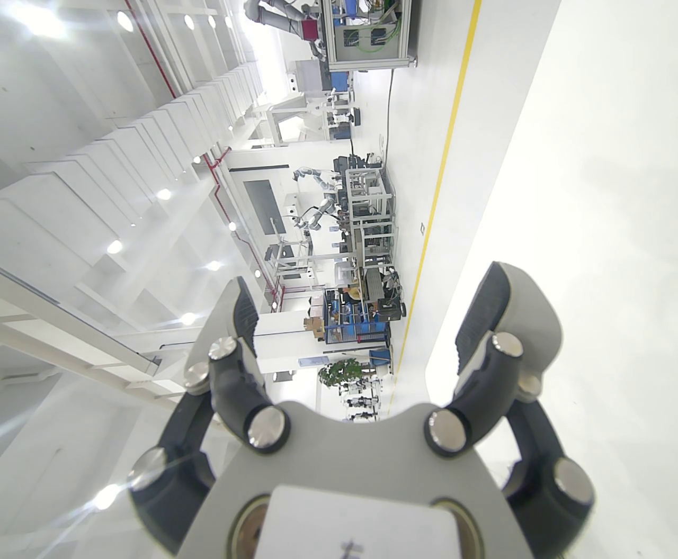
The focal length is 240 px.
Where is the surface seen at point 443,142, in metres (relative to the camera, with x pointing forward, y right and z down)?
(2.039, 0.731, -1.031)

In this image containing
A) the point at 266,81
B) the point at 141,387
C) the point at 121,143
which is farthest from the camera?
the point at 266,81

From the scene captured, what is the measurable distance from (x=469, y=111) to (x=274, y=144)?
639.6cm

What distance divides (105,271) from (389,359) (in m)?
5.716

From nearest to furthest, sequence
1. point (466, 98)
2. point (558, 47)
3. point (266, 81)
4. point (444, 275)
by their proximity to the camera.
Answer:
1. point (558, 47)
2. point (466, 98)
3. point (444, 275)
4. point (266, 81)

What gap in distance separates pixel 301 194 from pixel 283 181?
0.627m

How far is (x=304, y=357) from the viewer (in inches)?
230.69

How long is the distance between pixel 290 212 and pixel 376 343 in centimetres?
452.2

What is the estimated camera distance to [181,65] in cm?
450.4

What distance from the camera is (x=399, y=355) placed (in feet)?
15.710

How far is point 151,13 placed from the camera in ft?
12.732

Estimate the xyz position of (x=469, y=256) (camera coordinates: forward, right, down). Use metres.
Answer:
(0.445, 0.209, -0.009)

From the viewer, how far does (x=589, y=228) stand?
0.715 feet

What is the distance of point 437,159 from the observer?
219.5 cm

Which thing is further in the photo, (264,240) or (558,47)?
(264,240)

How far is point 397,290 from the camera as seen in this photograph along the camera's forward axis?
449.4cm

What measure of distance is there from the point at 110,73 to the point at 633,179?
20.547ft

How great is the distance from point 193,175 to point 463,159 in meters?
6.270

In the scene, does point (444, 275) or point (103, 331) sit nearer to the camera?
point (444, 275)

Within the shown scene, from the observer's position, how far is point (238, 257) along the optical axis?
6.796 m

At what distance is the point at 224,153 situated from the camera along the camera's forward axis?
6496 mm

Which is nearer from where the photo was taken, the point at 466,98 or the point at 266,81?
the point at 466,98

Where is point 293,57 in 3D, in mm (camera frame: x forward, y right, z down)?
(5964, -1678, -5150)
